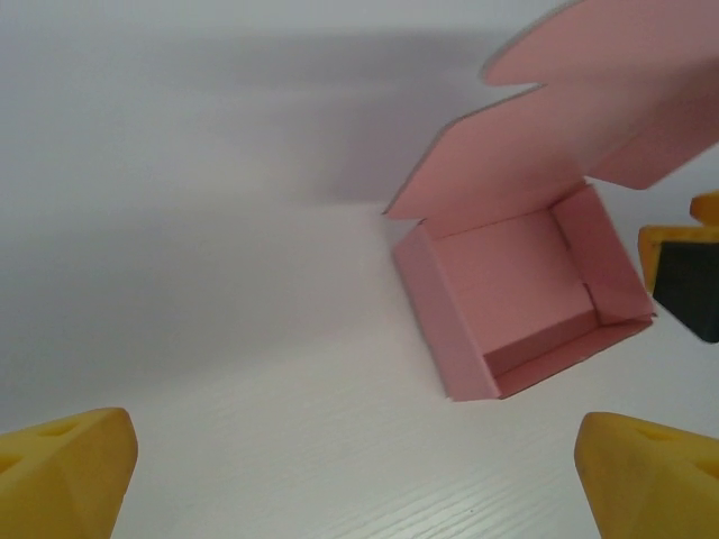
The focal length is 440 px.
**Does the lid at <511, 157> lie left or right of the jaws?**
right

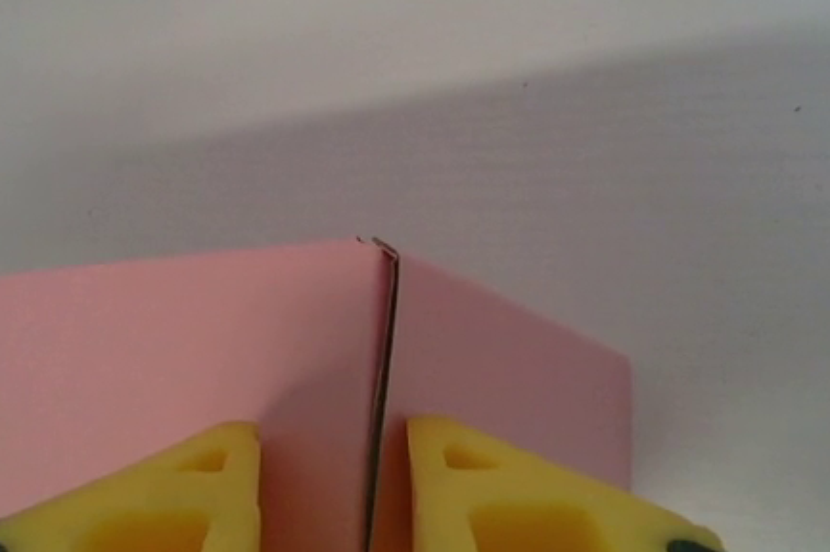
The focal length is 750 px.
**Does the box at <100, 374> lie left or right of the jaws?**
left

